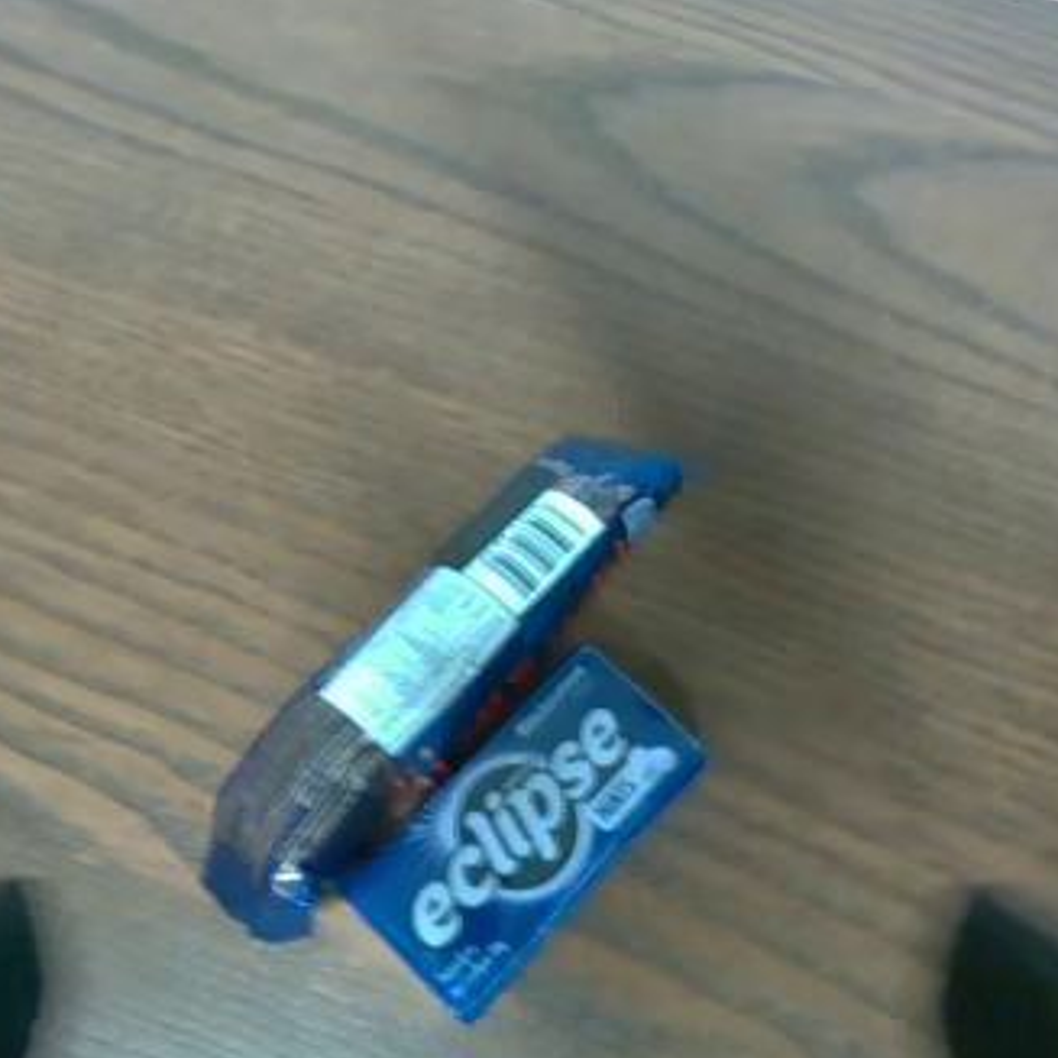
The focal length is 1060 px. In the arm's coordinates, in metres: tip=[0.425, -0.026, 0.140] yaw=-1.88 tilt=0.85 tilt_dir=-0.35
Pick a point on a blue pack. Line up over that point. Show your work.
Blue pack: at (516, 839)
Going straight down, the gripper lands at: (449, 973)
Offset right in the image ≈ 0.013 m
Offset up in the image ≈ 0.026 m
Image right, in the arm's axes = (cos(yaw), sin(yaw)) = (cos(-1.88), sin(-1.88)) = (-0.304, -0.953)
Image up, in the arm's axes = (-sin(yaw), cos(yaw)) = (0.953, -0.304)
Move = offset right × image right + offset up × image up = 0.013 × (-0.304, -0.953) + 0.026 × (0.953, -0.304) = (0.021, -0.020) m
New position = tip + move = (0.425, -0.026) + (0.021, -0.020) = (0.446, -0.046) m
Length of the move = √(0.021² + (-0.020)²) = 0.029 m
Lined up already (within 0.02 m)? 0.029 ≥ 0.02, so no
